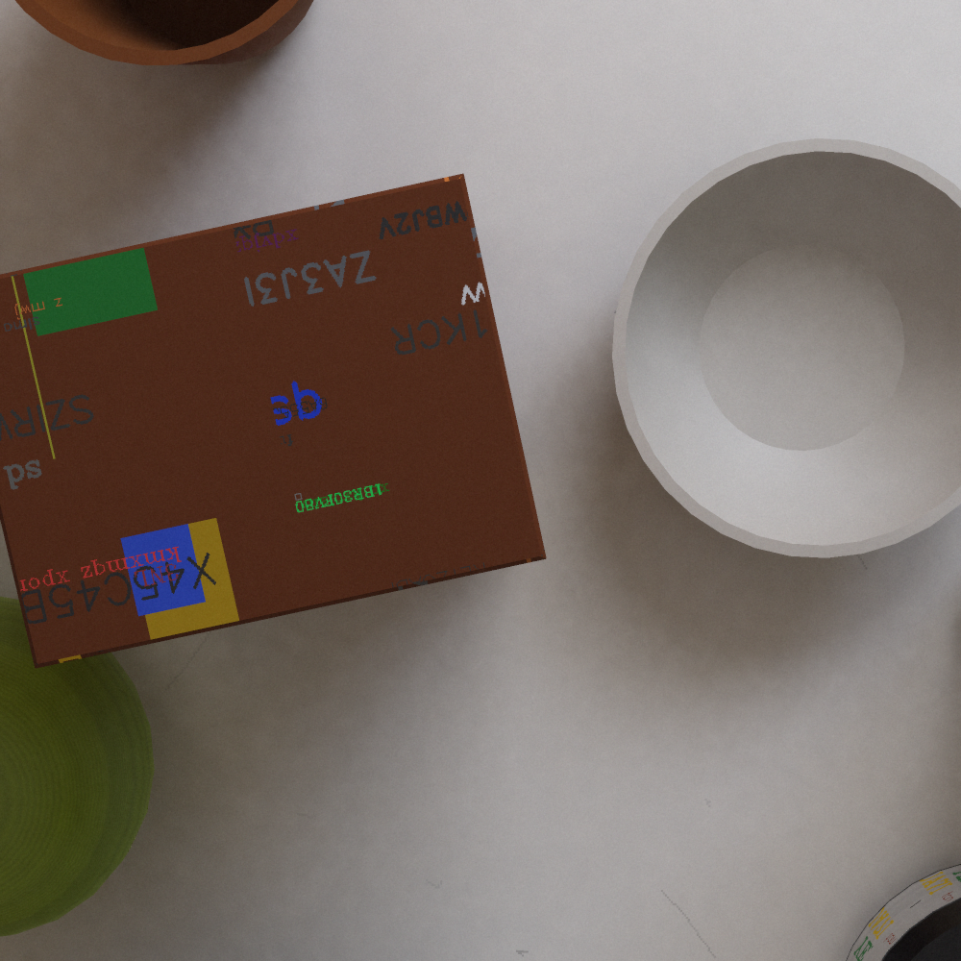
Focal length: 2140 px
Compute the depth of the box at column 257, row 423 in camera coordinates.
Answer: 37.1 cm
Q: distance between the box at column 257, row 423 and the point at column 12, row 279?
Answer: 4.9 cm
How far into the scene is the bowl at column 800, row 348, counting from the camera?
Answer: 53.8 cm
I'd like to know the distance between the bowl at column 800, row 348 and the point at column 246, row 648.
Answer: 16.0 cm
